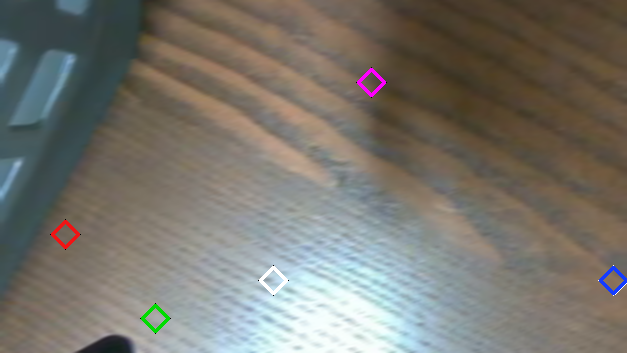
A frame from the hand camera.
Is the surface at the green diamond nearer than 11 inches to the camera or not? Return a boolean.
True
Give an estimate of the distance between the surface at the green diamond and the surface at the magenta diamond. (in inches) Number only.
4.4
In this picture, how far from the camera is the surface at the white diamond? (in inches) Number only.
8.0
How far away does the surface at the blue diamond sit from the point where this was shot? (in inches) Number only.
6.9
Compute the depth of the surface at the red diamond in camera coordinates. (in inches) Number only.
8.7
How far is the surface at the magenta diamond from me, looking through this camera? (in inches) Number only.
7.5
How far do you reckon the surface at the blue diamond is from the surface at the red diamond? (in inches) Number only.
7.5
